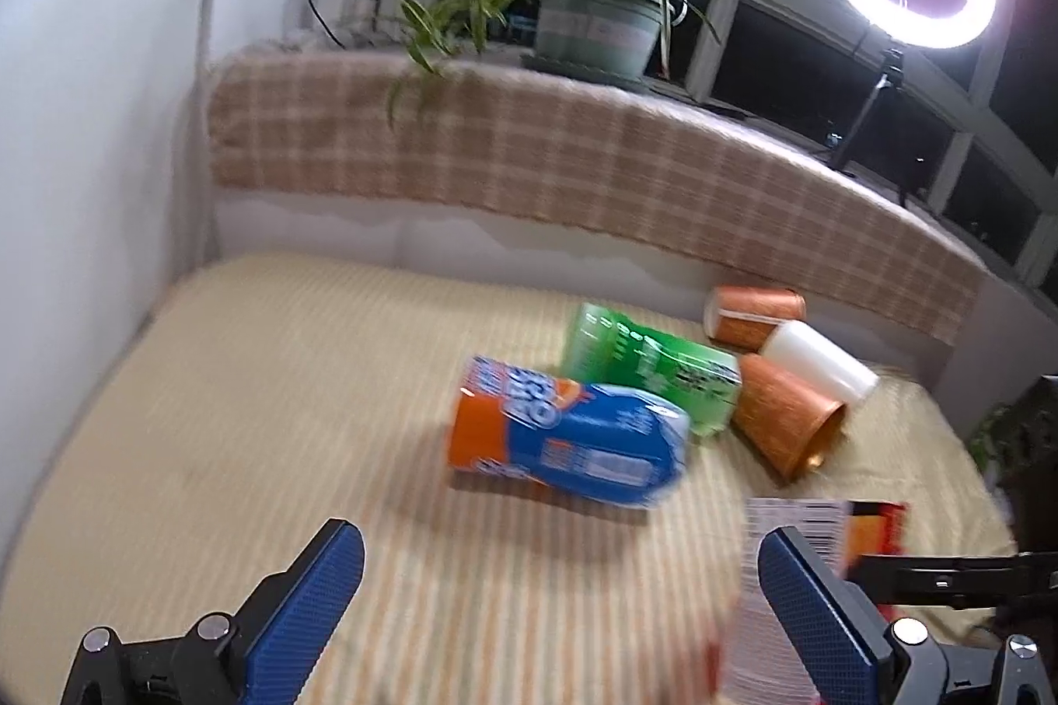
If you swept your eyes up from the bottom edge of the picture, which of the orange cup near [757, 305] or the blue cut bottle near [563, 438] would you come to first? the blue cut bottle
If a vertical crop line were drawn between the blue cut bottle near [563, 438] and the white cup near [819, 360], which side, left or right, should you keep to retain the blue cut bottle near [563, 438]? left
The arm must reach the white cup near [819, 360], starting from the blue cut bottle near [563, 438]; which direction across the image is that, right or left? right
